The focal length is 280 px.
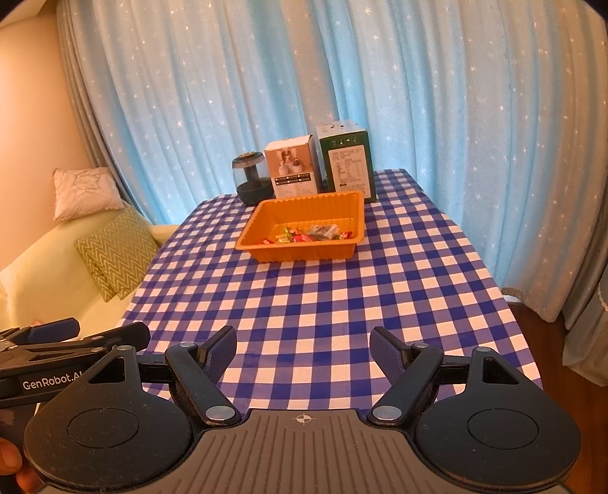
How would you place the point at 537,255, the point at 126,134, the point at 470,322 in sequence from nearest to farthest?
the point at 470,322 → the point at 537,255 → the point at 126,134

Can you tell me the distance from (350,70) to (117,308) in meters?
1.466

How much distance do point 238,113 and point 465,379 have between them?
1199 mm

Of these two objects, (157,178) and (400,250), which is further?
(157,178)

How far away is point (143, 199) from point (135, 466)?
181.1 cm

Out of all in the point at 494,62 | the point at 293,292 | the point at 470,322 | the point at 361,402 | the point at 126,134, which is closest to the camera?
the point at 361,402

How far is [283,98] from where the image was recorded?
1011 mm

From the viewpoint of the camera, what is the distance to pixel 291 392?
37.6 cm

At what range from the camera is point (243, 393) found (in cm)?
38.7

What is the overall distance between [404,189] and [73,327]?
33.22 inches

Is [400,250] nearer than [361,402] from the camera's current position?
No

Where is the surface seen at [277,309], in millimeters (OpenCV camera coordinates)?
(-46, 86, 522)

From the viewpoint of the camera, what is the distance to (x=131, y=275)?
1.305 metres

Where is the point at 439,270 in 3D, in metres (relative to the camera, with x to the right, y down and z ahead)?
(0.266, 0.014, 0.506)

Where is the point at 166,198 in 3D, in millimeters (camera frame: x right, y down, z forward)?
(-783, -369, 1487)

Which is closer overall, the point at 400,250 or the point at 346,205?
the point at 400,250

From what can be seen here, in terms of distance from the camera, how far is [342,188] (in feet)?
2.473

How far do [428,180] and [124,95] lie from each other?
1550 millimetres

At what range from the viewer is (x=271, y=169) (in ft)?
2.717

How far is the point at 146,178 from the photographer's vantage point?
1442 millimetres

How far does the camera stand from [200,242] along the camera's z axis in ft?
2.612

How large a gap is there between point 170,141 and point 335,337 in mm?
1317

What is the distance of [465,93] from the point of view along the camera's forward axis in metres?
0.728
